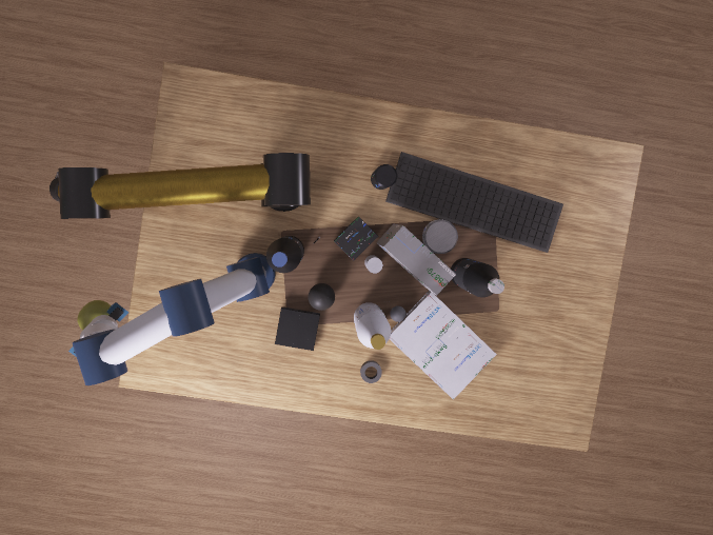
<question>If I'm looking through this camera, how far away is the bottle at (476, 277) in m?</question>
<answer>1.33 m</answer>
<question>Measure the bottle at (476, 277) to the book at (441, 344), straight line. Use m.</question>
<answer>0.27 m</answer>
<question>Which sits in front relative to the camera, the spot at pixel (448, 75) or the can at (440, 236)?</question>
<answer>The can at (440, 236)</answer>
